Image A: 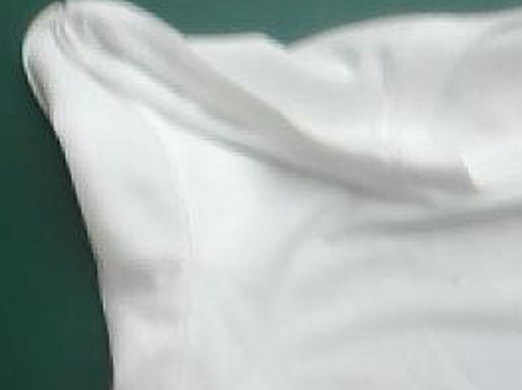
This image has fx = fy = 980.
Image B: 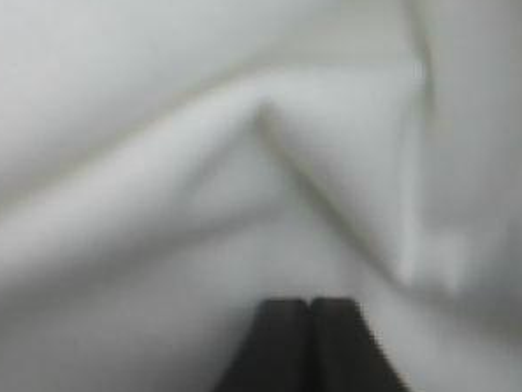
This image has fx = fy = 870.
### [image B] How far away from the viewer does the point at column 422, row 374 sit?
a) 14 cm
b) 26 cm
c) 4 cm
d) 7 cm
a

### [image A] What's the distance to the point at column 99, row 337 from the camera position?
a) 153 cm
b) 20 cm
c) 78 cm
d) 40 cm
d

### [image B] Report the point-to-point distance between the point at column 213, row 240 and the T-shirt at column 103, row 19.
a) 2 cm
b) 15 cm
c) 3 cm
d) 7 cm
c

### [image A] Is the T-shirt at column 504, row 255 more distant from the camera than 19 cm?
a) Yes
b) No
a

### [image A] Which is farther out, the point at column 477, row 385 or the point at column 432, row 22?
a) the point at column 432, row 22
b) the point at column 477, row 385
a

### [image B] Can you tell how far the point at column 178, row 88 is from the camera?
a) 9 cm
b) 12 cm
b

